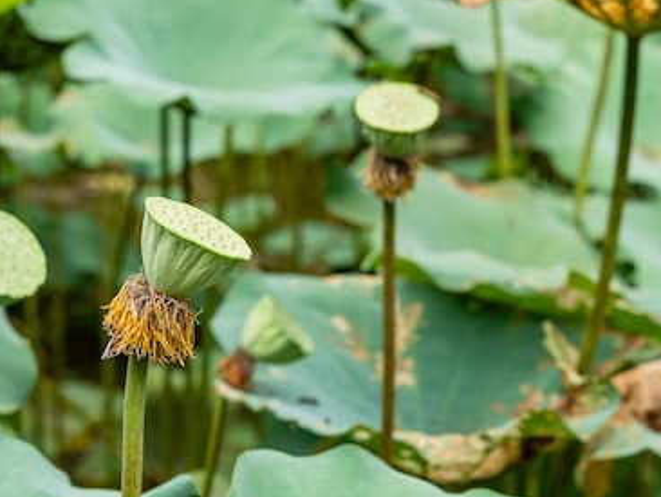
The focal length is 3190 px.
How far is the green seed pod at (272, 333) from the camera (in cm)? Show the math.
Edge pixels: (255, 303), (309, 354)
True size ≈ 6.5 cm
Size in pixels = √((309 - 255)² + (354 - 303)²) = 74 px
Depth = focal length × true size / size in pixels = 3190 × 6.5 / 74 = 280.2 cm
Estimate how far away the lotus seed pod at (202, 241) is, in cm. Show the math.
Edge pixels: (140, 248), (250, 248)
True size ≈ 7.9 cm
Size in pixels = 250 - 140 = 110 px
Depth = focal length × true size / size in pixels = 3190 × 7.9 / 110 = 229.1 cm
